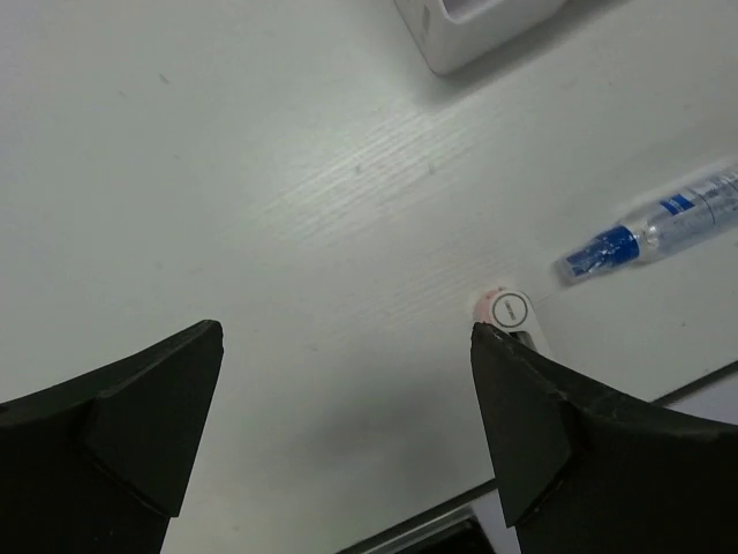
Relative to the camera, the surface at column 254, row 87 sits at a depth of 30 cm.
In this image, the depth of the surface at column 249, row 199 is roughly 31 cm.
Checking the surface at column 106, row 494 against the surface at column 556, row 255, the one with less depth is the surface at column 106, row 494.
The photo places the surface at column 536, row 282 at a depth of 30 cm.
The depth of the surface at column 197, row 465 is 32 cm.
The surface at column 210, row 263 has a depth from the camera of 31 cm.
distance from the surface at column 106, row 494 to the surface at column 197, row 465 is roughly 26 cm
